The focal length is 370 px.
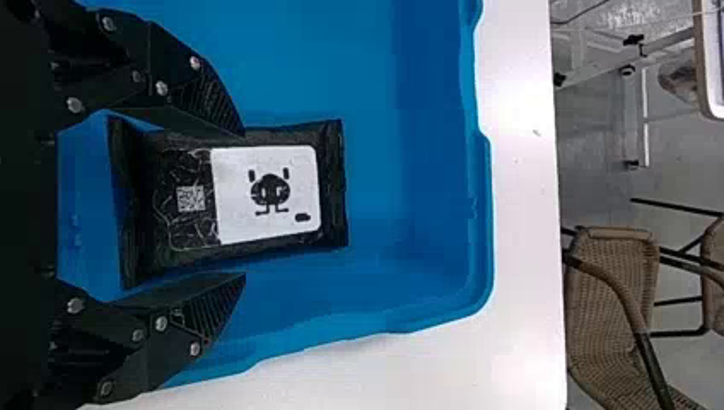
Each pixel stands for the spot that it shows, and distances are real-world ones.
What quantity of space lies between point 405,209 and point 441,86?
9.8 centimetres

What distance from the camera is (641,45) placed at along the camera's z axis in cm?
90.2

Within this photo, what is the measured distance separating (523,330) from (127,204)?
364 millimetres

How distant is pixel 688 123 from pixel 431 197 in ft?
8.67

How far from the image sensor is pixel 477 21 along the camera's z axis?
10.18 inches

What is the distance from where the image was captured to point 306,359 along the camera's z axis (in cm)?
27.2

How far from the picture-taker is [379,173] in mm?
296

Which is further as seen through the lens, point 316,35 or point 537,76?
point 537,76

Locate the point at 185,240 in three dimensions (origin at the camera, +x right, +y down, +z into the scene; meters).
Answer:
(-0.100, 0.020, 0.203)

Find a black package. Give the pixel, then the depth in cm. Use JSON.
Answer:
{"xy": [263, 193], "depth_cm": 22.5}

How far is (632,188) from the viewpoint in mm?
1851

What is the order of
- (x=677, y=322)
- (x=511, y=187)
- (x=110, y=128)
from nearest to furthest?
(x=110, y=128), (x=511, y=187), (x=677, y=322)

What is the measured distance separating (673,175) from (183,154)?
2589mm

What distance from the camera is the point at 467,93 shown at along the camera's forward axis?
0.840ft

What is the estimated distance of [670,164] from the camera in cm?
203.4

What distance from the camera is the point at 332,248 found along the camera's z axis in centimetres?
26.9

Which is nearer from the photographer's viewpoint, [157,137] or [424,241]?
[157,137]

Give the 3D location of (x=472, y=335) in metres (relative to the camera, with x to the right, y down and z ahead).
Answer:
(0.098, 0.124, 0.346)
